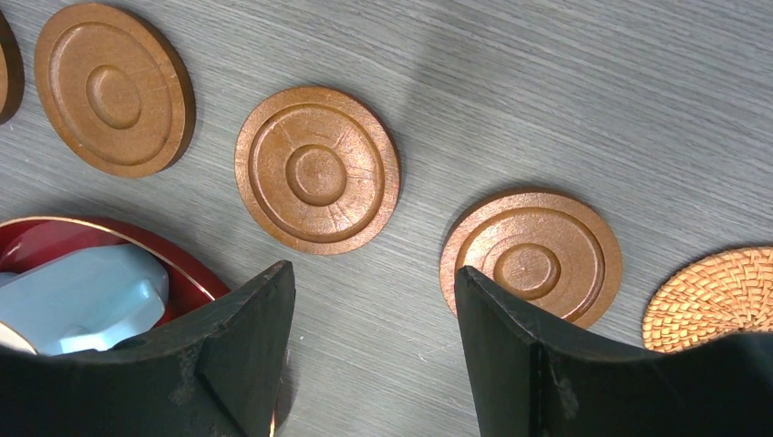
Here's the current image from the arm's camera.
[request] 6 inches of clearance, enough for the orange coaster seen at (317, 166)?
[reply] yes
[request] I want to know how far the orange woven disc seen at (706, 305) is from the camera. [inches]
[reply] Estimated at 9.4 inches.
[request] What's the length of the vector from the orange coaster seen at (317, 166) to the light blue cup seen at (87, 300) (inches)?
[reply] Best guess: 6.3 inches.
